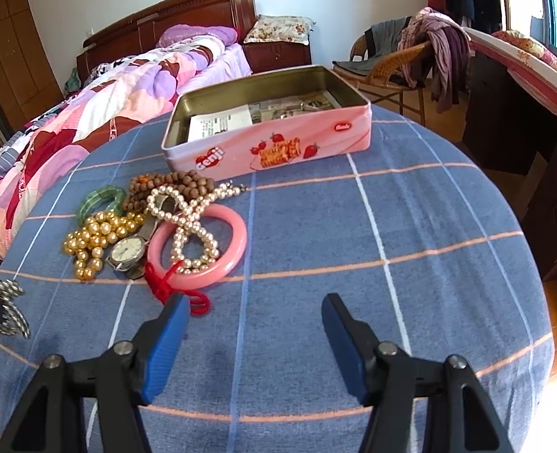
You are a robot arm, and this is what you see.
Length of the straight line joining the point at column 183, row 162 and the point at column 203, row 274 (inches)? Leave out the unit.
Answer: 4.3
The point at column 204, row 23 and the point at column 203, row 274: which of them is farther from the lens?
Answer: point at column 204, row 23
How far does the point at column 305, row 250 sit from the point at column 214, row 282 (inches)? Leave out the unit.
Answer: 2.6
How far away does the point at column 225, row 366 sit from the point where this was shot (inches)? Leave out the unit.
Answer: 4.9
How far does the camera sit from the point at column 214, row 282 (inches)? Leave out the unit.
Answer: 6.5
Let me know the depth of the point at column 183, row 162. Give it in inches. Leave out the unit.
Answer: 8.4
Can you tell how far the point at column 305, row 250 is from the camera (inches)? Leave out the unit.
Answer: 6.9
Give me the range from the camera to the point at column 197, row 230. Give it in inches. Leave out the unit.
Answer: 7.1
